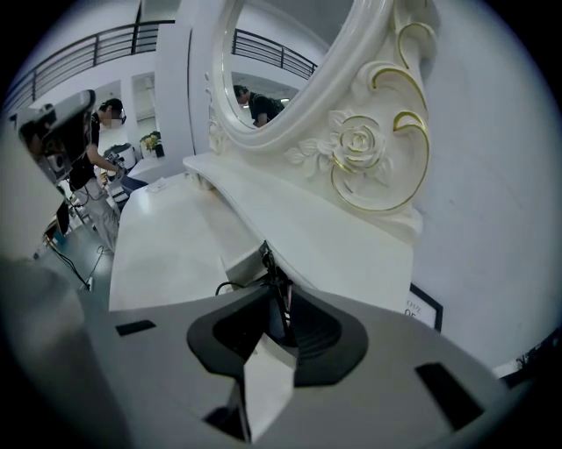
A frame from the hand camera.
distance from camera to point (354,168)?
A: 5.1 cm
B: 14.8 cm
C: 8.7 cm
B
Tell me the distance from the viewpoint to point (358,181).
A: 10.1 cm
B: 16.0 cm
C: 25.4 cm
B
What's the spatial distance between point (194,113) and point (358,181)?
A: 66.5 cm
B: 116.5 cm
B
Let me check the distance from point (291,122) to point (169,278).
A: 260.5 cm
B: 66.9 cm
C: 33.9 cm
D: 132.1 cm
C
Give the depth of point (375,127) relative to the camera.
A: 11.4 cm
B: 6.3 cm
A
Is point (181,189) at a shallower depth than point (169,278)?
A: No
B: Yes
A
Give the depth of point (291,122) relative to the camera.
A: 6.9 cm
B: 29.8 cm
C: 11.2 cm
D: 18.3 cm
D
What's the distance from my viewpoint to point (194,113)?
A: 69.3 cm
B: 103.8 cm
A
